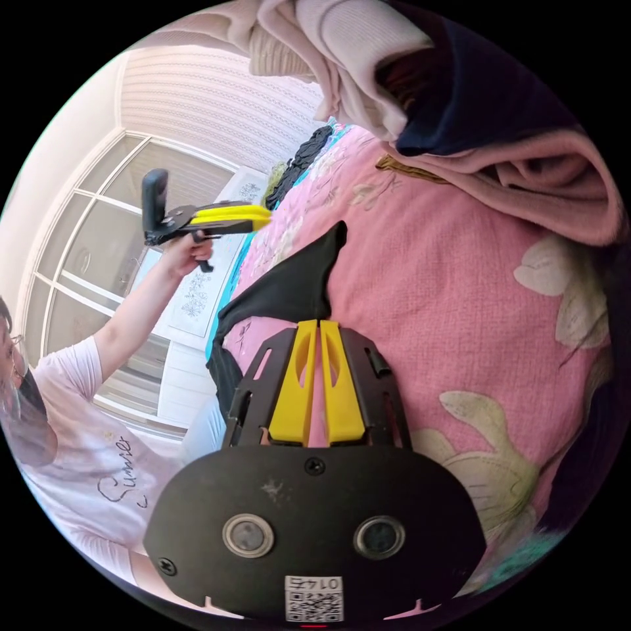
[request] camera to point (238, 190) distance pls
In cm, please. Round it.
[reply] 162 centimeters
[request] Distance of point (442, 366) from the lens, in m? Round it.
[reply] 0.08 meters
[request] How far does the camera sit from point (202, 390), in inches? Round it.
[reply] 61 inches
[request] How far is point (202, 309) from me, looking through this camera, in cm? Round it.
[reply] 146 centimeters
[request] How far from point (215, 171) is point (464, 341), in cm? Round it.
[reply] 276 centimeters
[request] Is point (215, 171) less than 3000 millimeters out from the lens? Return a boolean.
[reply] true
